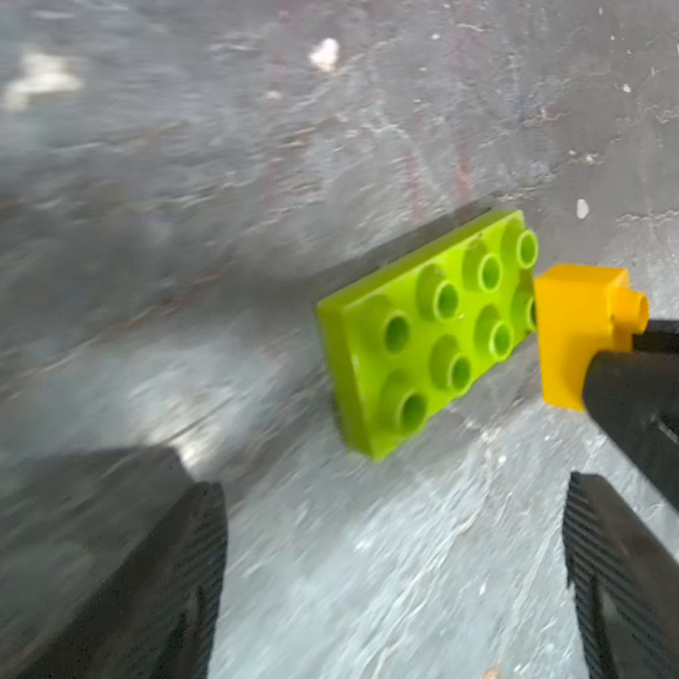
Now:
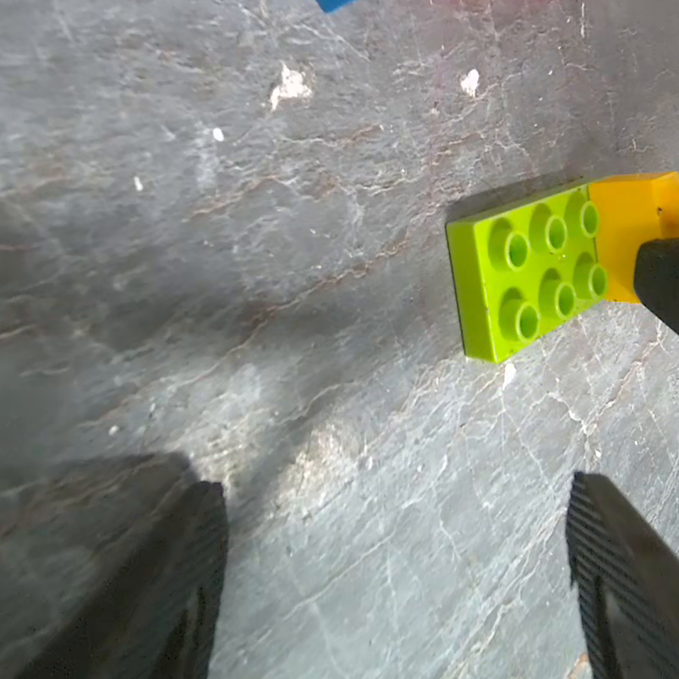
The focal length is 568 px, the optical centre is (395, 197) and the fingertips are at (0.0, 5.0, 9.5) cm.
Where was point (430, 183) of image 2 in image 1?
[271, 183]
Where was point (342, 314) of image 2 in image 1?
[148, 360]
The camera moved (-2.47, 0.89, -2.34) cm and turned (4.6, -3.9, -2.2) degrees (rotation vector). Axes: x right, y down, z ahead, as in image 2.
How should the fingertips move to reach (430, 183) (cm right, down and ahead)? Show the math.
Same point in image 1: (271, 183)
Lens distortion: small
Without the rotation = (271, 183) rotated by (-4.6, 3.9, 2.2) degrees = (311, 225)
Disparity in x = 311 - 430 = -119 px
Pixels from centre = 311 - 395 = -84 px
Depth = (focal length · move right - pixels from centre · move ahead) / disparity = (568 · (-2.47) - (-84) · (-2.34)) / (-119) = (-1402.96 - 196.56) / (-119) = -1599.52 / (-119) = 13.4 cm
Right of the camera = (x - centre x) · depth / focal length = (430 - 395) · 13.4 / 568 = 0.8 cm
Down from the camera = (y - centre y) · depth / focal length = (183 - 197) · 13.4 / 568 = -0.3 cm
From the fingertips = (right, down, depth) - fingertips = (0.8, -0.3, 13.4) - (0.0, 5.0, 9.5) = (0.8, -5.3, 3.9) cm
Is that point where the fingertips would close? no
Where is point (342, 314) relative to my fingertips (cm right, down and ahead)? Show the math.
Same point in image 1: (148, 360)
Lens distortion: small
Without the rotation = (148, 360) rotated by (-4.6, 3.9, 2.2) degrees = (180, 396)
Disparity in x = 180 - 342 = -162 px
Pixels from centre = 180 - 395 = -215 px
Depth = (focal length · move right - pixels from centre · move ahead) / disparity = (568 · (-2.47) - (-215) · (-2.34)) / (-162) = (-1402.96 - 503.1) / (-162) = -1906.06 / (-162) = 11.8 cm
Right of the camera ≈ -1.1 cm
Down from the camera ≈ 2.2 cm
From the fingertips = (right, down, depth) - fingertips = (-1.1, 2.2, 11.8) - (0.0, 5.0, 9.5) = (-1.1, -2.8, 2.3) cm
Is that point where the fingertips would close? no
